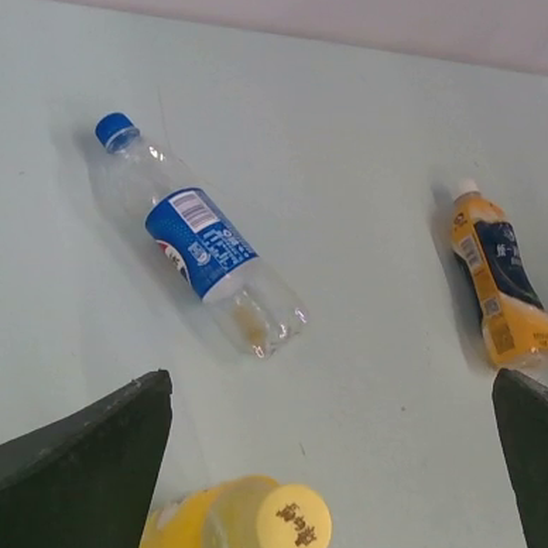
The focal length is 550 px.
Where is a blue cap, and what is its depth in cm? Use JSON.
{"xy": [115, 122], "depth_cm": 44.5}
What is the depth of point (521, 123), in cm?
77.7
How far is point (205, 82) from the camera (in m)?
0.56
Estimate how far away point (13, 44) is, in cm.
48.2
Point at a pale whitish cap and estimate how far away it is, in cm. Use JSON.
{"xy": [466, 185], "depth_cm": 63.4}
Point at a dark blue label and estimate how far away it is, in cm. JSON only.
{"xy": [187, 225], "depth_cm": 41.8}
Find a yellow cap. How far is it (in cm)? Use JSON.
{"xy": [294, 524], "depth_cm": 19.3}
